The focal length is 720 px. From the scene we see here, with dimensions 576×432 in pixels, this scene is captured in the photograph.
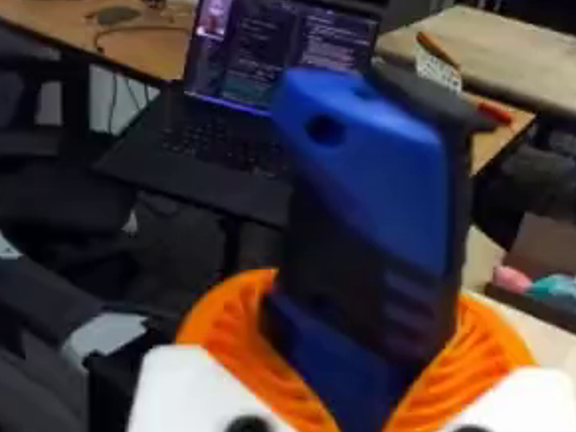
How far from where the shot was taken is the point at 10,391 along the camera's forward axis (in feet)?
1.641

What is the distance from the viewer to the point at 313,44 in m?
1.150

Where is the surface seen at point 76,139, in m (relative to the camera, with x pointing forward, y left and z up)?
(2.078, 0.586, 0.212)

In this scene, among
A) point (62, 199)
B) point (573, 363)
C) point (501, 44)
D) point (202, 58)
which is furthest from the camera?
point (501, 44)

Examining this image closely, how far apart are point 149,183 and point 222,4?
1.103ft

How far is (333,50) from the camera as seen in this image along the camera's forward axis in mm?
1143

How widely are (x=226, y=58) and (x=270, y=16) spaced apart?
0.100 meters

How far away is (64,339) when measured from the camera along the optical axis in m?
0.449

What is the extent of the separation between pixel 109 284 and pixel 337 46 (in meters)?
1.208

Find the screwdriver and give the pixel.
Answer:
(365, 236)

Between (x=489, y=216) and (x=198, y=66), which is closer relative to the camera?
(x=198, y=66)

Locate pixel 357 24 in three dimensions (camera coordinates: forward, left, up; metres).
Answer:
(1.130, -0.109, 0.297)

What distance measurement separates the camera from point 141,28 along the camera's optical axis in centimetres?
199.3

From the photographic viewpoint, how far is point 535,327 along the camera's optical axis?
0.855 meters

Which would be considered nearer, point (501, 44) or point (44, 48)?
point (44, 48)

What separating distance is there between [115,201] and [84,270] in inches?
14.77

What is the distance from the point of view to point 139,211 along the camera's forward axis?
2.593 metres

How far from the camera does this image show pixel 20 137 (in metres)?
1.516
